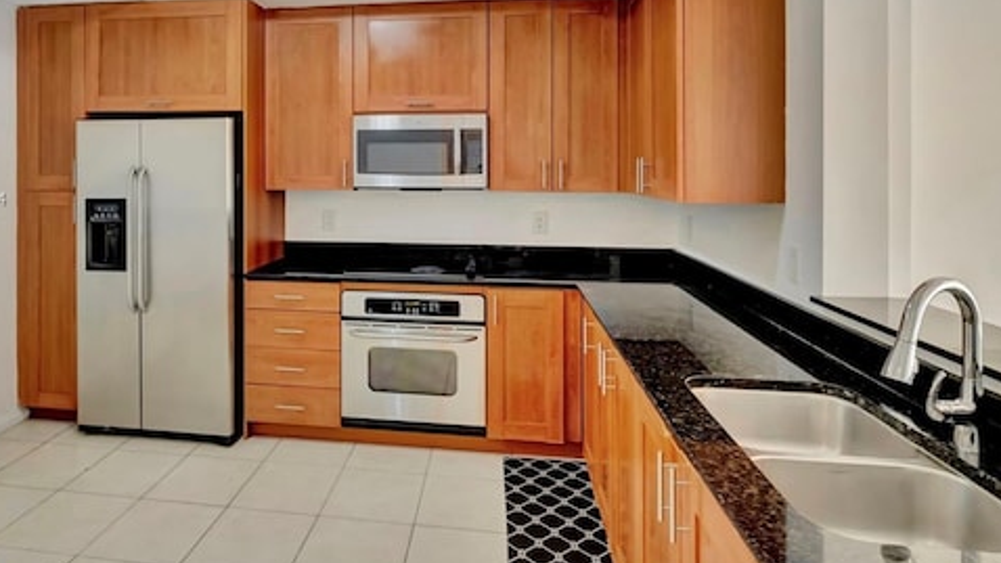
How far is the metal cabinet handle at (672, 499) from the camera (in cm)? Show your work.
Edge pixels: (671, 464), (671, 544)
True span: about 17.6 cm
Span in pixels = 544 - 464 = 80 px
Focal length: about 640 px
Depth = focal length * true span / span in pixels = 640 * 17.6 / 80 = 140.8 cm
